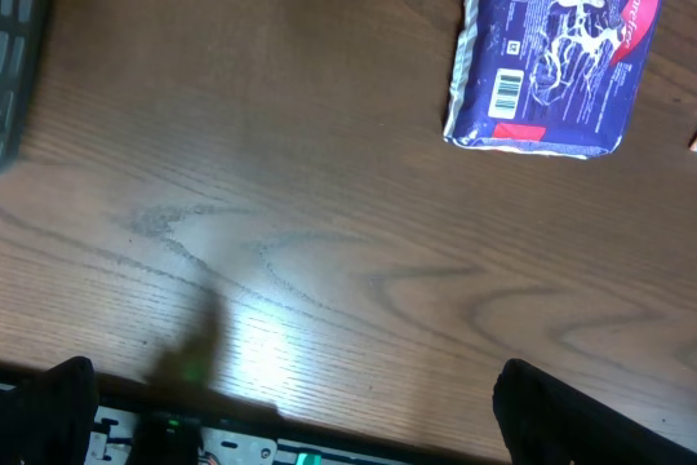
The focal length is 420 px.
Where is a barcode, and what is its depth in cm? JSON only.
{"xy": [510, 76], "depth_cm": 29.1}
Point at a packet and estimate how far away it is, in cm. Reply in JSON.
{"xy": [550, 60], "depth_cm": 28.9}
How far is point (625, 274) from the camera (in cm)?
40.4
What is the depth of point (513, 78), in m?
0.292
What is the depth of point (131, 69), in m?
0.326
